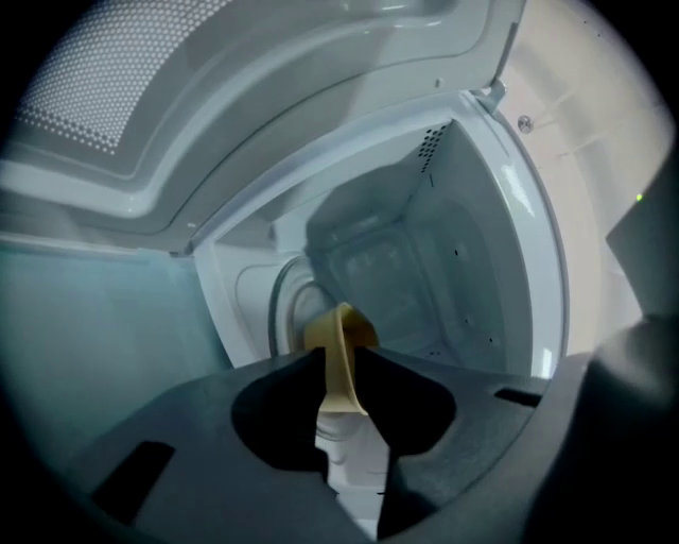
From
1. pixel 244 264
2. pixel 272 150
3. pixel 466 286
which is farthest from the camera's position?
pixel 466 286

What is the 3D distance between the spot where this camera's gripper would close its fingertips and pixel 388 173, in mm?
136

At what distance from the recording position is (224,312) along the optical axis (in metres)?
0.104

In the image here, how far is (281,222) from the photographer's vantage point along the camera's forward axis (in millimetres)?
152

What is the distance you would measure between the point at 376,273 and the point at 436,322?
0.161 m

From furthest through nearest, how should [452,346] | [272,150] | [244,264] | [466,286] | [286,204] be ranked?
1. [452,346]
2. [466,286]
3. [244,264]
4. [286,204]
5. [272,150]

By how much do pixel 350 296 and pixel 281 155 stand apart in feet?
0.960

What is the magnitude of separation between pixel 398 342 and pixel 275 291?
0.282 m

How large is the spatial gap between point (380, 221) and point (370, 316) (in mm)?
191

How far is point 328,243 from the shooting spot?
300mm

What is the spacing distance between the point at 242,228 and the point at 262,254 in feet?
0.153

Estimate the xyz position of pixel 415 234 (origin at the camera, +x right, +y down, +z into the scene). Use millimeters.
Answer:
(140, -68, 283)

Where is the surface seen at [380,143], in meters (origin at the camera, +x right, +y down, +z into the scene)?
(0.021, -0.067, 0.071)

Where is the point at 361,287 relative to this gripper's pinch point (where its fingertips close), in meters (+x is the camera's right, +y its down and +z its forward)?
(0.034, -0.018, 0.217)

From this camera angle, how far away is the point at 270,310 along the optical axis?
5.20 inches

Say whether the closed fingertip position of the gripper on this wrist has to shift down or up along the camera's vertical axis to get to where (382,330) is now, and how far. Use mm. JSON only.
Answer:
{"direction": "down", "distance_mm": 74}

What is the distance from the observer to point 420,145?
77mm

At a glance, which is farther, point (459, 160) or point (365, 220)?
point (365, 220)

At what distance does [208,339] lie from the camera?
4.32 inches

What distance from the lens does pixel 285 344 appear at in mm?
136

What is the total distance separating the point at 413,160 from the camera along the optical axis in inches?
3.74

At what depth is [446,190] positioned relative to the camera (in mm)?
108

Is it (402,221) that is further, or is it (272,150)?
(402,221)

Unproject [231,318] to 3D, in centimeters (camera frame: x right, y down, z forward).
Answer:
(-8.1, 3.6, 10.4)

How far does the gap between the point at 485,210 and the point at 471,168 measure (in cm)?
2.7

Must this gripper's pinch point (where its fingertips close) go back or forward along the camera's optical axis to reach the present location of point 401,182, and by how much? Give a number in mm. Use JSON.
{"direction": "forward", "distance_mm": 26}

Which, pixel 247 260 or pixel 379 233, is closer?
pixel 247 260
